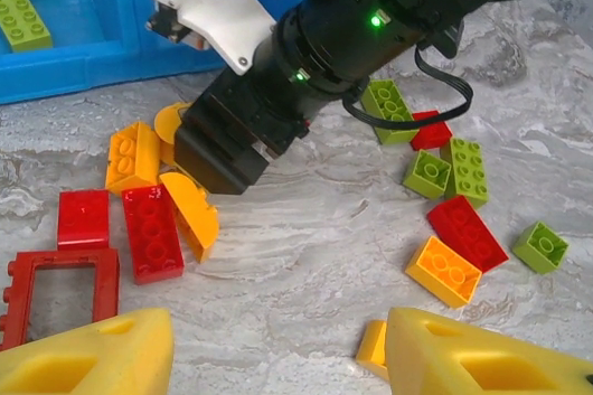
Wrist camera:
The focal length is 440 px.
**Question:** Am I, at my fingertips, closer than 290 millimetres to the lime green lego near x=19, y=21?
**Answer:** No

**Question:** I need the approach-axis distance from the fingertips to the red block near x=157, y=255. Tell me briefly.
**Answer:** Roughly 168 millimetres.

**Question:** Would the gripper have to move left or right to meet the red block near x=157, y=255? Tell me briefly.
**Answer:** Pretty sure it's left.

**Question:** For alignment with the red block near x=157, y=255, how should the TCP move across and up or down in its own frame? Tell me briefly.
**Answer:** You'd move 80 millimetres to the left and 107 millimetres down.

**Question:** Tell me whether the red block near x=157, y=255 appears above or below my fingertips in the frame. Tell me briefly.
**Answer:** The red block near x=157, y=255 appears above the fingertips in the frame.

